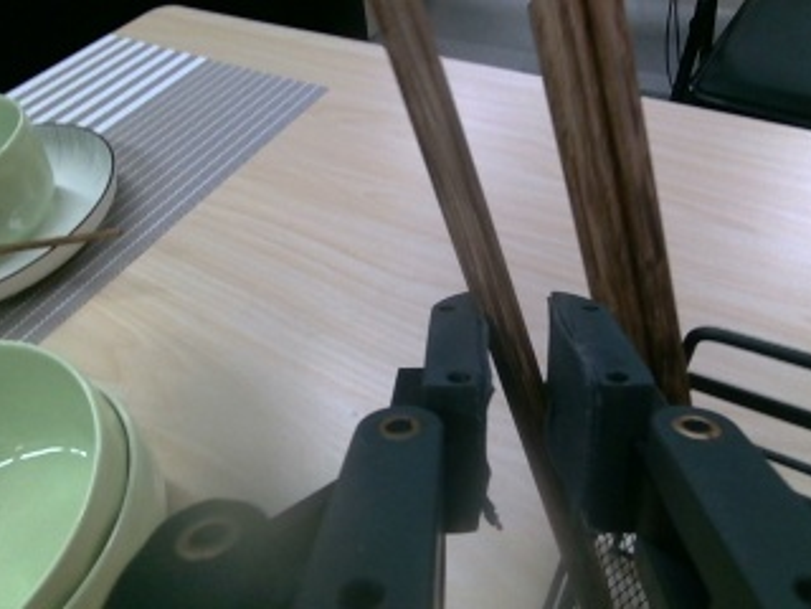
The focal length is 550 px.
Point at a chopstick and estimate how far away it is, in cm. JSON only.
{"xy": [579, 26], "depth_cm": 10.8}
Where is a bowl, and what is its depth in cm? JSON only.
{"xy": [29, 435], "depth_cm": 23.6}
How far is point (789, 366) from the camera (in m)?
0.270
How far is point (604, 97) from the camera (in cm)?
11.1
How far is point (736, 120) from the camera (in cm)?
39.2
